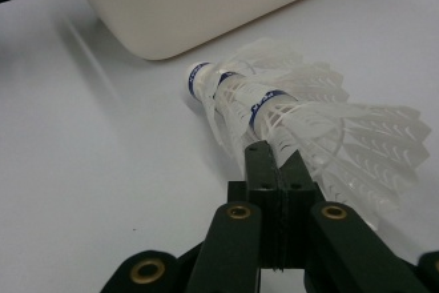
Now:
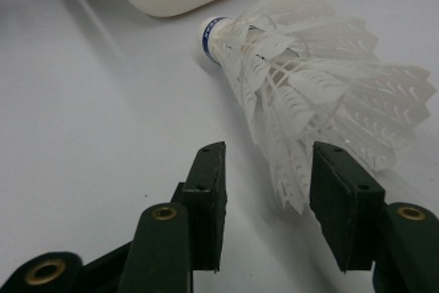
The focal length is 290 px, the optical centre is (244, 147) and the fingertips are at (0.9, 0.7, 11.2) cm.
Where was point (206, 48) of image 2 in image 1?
[192, 91]
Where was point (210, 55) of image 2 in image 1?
[197, 97]
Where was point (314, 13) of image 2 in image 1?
[285, 59]
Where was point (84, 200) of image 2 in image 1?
[80, 235]
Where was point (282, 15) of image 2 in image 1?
[257, 60]
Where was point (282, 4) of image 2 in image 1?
[255, 52]
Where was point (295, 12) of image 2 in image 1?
[269, 57]
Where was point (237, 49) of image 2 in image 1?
[221, 92]
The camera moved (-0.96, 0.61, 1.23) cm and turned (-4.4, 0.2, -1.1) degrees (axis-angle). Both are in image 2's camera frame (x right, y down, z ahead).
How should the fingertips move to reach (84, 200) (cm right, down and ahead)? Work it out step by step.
In image 1: (80, 235)
Lens distortion: small
Without the rotation = (80, 235) rotated by (4.4, -0.2, 1.1) degrees = (80, 208)
Parallax in y = 208 - 200 = 8 px, too small to triangulate
Estimated depth ~ 13.5 cm
Right of the camera = (x - centre x) * depth / focal length = (84 - 244) * 13.5 / 290 = -7.4 cm
Down from the camera = (y - centre y) * depth / focal length = (200 - 147) * 13.5 / 290 = 2.5 cm
From the fingertips = (right, down, depth) - fingertips = (-7.4, 2.5, 13.5) - (0.9, 0.7, 11.2) = (-8.3, 1.8, 2.3) cm
Between the fingers? no
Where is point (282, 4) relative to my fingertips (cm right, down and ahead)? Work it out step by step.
In image 1: (255, 52)
Lens distortion: small
Without the rotation = (255, 52) rotated by (4.4, -0.2, 1.1) degrees = (256, 27)
Parallax in x = 256 - 282 = -26 px
Pixels from centre = 256 - 244 = 12 px
Depth = (focal length * move right - pixels from centre * move ahead) / parallax = (290 * (-0.96) - 12 * 1.23) / (-26) = (-278.4 - 14.76) / (-26) = -293.16 / (-26) = 11.3 cm
Right of the camera = (x - centre x) * depth / focal length = (282 - 244) * 11.3 / 290 = 1.5 cm
Down from the camera = (y - centre y) * depth / focal length = (4 - 147) * 11.3 / 290 = -5.6 cm
From the fingertips = (right, down, depth) - fingertips = (1.5, -5.6, 11.3) - (0.9, 0.7, 11.2) = (0.6, -6.3, 0.1) cm
Between the fingers? no
